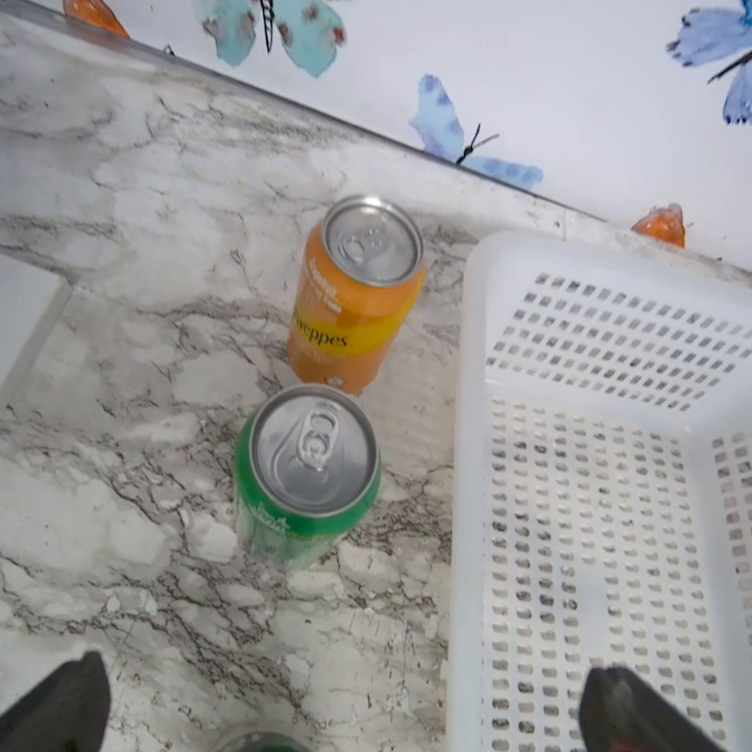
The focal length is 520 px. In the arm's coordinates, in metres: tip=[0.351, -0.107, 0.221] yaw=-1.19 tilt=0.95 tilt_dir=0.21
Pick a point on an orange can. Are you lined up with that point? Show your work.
Orange can: pixel (363, 271)
Going straight down, the gripper lands at: (256, 680)
Offset right in the picture: about 0.031 m
Offset up in the picture: about 0.167 m
Picture right, in the arm's axes = (cos(yaw), sin(yaw)) = (cos(-1.19), sin(-1.19)) = (0.372, -0.928)
Picture up, in the arm's axes = (-sin(yaw), cos(yaw)) = (0.928, 0.372)
Move = offset right * picture right + offset up * picture up = 0.031 * (0.372, -0.928) + 0.167 * (0.928, 0.372) = (0.167, 0.033) m
Target = tip + move = (0.351, -0.107) + (0.167, 0.033) = (0.518, -0.074) m
Length of the move = sqrt(0.167^2 + 0.033^2) = 0.170 m
Lined up (within 0.02 m)? 0.170 >= 0.02, so no
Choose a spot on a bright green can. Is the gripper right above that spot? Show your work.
Bright green can: pixel (307, 459)
Going straight down, the gripper lands at: (256, 680)
Offset right in the picture: about 0.007 m
Offset up in the picture: about 0.076 m
Picture right, in the arm's axes = (cos(yaw), sin(yaw)) = (cos(-1.19), sin(-1.19)) = (0.372, -0.928)
Picture up, in the arm's axes = (-sin(yaw), cos(yaw)) = (0.928, 0.372)
Move = offset right * picture right + offset up * picture up = 0.007 * (0.372, -0.928) + 0.076 * (0.928, 0.372) = (0.073, 0.022) m
Target = tip + move = (0.351, -0.107) + (0.073, 0.022) = (0.424, -0.085) m
Length of the move = sqrt(0.073^2 + 0.022^2) = 0.076 m
Lined up (within 0.02 m)? 0.076 >= 0.02, so no
